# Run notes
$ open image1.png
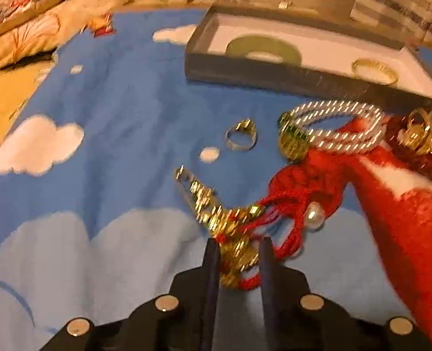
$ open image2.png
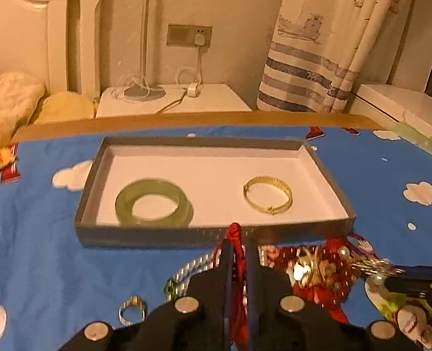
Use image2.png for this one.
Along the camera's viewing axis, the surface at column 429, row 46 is 75.2 cm out.
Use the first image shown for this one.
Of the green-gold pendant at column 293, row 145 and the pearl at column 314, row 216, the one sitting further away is the green-gold pendant.
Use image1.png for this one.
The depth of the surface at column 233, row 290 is 13.5 cm.
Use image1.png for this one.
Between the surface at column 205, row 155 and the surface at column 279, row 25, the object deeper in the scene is the surface at column 279, row 25.
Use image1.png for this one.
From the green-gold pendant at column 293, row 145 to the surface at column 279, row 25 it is 24.2 cm.
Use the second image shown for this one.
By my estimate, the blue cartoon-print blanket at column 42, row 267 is 23.0 cm from the camera.
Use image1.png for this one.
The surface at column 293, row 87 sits 24.6 cm from the camera.
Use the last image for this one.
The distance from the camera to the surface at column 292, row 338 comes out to 6.7 cm.
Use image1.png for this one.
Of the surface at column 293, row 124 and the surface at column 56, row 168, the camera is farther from the surface at column 293, row 124.
